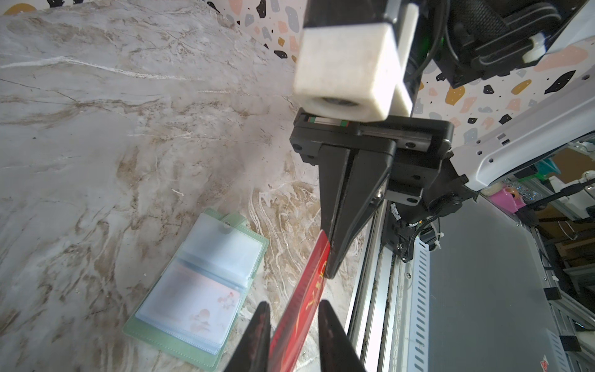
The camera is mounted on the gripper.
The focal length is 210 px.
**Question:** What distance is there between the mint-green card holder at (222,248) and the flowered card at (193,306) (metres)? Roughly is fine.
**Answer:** 0.07 metres

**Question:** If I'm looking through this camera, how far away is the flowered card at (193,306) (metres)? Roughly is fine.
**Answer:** 0.24 metres

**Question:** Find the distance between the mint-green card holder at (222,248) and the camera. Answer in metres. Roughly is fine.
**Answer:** 0.28 metres

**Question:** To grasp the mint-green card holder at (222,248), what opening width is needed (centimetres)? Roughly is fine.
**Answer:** 10 centimetres

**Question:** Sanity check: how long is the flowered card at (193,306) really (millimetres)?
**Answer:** 96 millimetres

